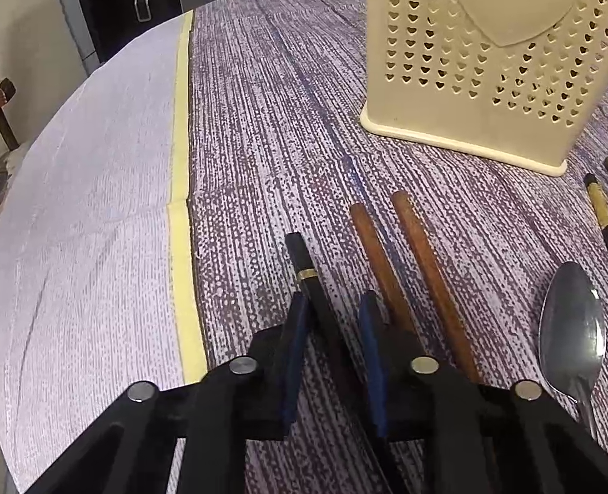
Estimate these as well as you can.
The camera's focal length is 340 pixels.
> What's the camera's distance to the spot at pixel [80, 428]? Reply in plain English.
From the lens, the spot at pixel [80, 428] is about 10.8 centimetres away.
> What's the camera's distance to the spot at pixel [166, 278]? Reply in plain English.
From the lens, the spot at pixel [166, 278] is about 14.6 centimetres away.
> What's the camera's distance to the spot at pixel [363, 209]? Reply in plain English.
From the lens, the spot at pixel [363, 209] is about 15.3 centimetres away.
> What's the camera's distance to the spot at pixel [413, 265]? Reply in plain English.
From the lens, the spot at pixel [413, 265] is about 13.9 centimetres away.
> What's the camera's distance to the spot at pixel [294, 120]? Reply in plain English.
From the lens, the spot at pixel [294, 120] is about 19.9 centimetres away.
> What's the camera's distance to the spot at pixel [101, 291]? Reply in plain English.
From the lens, the spot at pixel [101, 291] is about 14.4 centimetres away.
